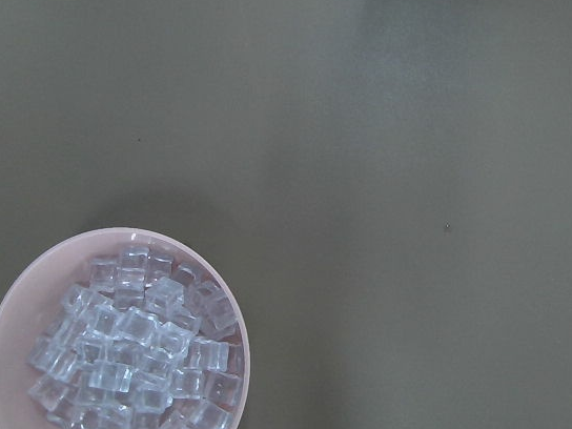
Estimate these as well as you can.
- For this image, determine the depth of the point at (x=463, y=330).
- 41.5 cm
- ok so the point at (x=553, y=399) and the point at (x=36, y=109), which one is further away from the camera in this shot
- the point at (x=36, y=109)
- The point at (x=463, y=330) to the point at (x=69, y=260), how far?
- 33.1 cm
- Which is nearer to the camera, would you say: the point at (x=69, y=260) or the point at (x=70, y=7)?
- the point at (x=69, y=260)
- How far does the point at (x=472, y=66) lie from the point of view of this shot?
- 44.7 cm
- The point at (x=99, y=317) — depth?
- 39.1 cm
